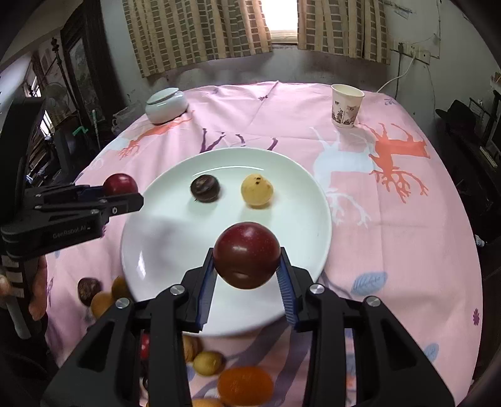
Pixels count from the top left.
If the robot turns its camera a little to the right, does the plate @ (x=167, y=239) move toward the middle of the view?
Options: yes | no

no

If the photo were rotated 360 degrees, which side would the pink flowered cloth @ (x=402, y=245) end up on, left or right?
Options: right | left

right

